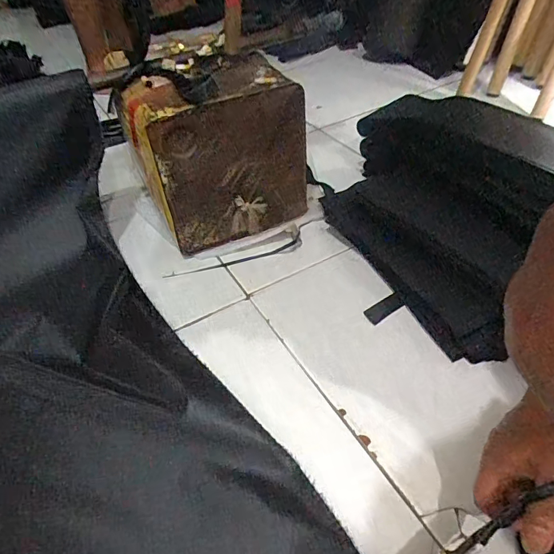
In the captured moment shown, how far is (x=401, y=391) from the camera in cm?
51.6

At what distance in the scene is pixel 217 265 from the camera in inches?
27.25

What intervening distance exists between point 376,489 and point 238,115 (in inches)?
18.99

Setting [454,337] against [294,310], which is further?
[294,310]

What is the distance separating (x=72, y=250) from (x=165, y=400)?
0.289m

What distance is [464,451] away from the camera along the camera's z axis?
46.0 centimetres

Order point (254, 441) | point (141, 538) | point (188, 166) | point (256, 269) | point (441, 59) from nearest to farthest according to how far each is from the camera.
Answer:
point (141, 538) < point (254, 441) < point (188, 166) < point (256, 269) < point (441, 59)

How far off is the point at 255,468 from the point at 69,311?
0.320m

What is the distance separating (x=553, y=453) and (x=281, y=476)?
0.796ft

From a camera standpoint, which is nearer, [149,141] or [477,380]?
[477,380]

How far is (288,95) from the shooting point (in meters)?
0.621

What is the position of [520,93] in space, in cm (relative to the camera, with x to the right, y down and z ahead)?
(61.8, -46.6, 111.6)

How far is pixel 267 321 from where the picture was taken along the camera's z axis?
60.5 centimetres

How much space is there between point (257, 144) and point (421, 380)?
0.394m

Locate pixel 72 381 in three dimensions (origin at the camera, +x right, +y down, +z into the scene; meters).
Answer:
(-0.240, 0.122, 0.515)

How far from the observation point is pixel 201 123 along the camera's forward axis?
22.88 inches

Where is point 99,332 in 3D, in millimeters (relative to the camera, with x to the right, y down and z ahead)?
(-231, 73, 571)

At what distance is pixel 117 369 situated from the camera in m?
0.532

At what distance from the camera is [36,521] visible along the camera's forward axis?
42.1cm

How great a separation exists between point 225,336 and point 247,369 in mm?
62

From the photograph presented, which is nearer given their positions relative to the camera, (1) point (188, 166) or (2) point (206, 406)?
(2) point (206, 406)

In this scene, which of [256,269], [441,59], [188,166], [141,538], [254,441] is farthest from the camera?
[441,59]

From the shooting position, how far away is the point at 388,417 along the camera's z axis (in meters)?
0.494
